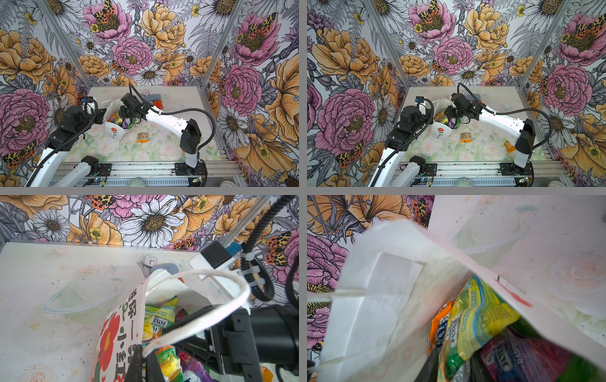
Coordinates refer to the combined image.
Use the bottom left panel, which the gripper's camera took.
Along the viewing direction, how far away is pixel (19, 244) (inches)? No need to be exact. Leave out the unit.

17

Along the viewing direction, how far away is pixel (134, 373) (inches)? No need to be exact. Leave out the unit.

3

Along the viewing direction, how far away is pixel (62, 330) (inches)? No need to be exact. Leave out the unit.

13

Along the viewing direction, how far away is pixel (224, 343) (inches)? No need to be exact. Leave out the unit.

5

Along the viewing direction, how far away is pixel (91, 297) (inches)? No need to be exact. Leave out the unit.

17

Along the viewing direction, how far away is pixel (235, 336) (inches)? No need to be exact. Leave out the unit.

5

